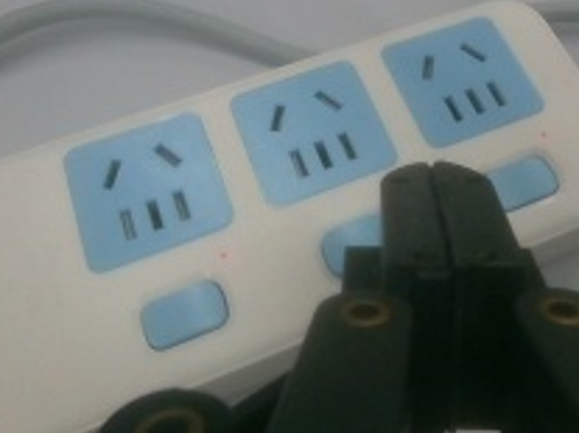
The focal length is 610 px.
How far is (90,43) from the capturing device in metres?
0.209

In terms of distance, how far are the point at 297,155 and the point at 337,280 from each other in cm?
3.4

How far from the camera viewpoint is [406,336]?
0.068 meters

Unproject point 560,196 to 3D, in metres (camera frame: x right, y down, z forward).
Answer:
(0.067, -0.005, 0.142)

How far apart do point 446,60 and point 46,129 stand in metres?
0.124

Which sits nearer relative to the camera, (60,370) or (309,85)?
(60,370)

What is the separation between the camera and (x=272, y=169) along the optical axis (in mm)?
151

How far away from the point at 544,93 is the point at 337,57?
0.057 m

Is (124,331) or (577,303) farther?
(124,331)

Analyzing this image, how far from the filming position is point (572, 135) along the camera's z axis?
148mm

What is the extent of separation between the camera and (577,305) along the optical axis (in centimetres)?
7.0

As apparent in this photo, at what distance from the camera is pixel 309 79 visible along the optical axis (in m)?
0.160

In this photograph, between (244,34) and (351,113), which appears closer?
(351,113)

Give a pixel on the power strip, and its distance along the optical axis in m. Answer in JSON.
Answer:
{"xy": [272, 216], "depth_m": 0.147}

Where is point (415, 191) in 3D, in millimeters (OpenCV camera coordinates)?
(22, -4, 103)

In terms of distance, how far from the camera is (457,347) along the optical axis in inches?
3.13

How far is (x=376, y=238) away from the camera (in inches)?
5.60

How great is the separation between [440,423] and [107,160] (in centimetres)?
10.7
